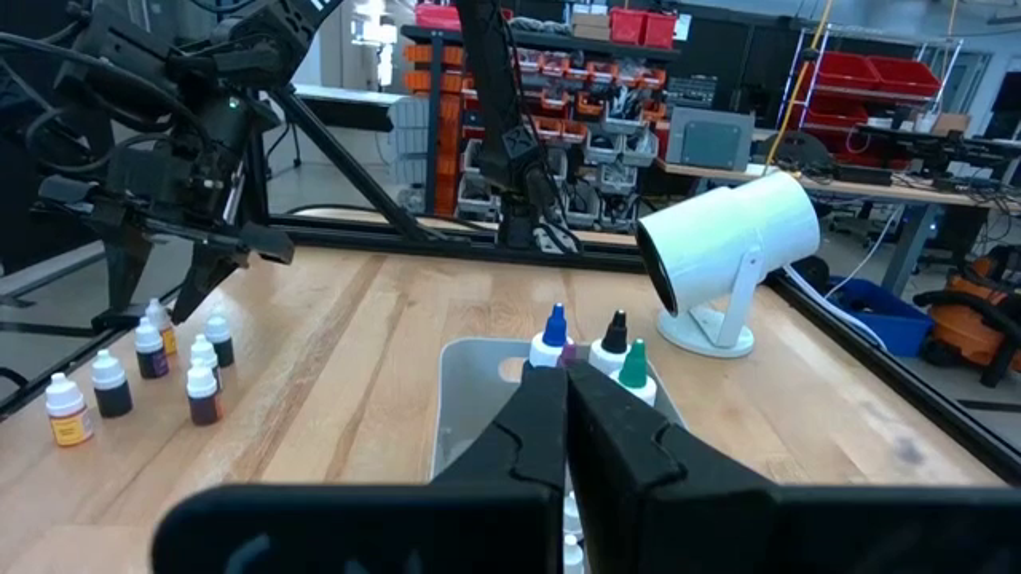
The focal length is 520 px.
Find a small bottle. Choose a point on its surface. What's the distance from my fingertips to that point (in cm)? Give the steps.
Where the fingertips would meet: at (563, 377), depth ≈ 10.9 cm
Small bottle: at (66, 399), depth ≈ 32.0 cm
Forward = object depth - fingertip depth = 32.0 - 10.9 = 21.1 cm
Right of the fingertips ≈ -28.9 cm
Down from the fingertips ≈ 5.1 cm
Distance = sqrt(forward^2 + right^2 + down^2) = sqrt(21.1^2 + (-28.9)^2 + 5.1^2) = 36.1 cm
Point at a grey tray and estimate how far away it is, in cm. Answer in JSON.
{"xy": [476, 391], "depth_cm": 35.5}
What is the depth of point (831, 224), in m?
3.748
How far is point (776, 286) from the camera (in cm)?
71.7
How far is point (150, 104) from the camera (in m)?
0.397
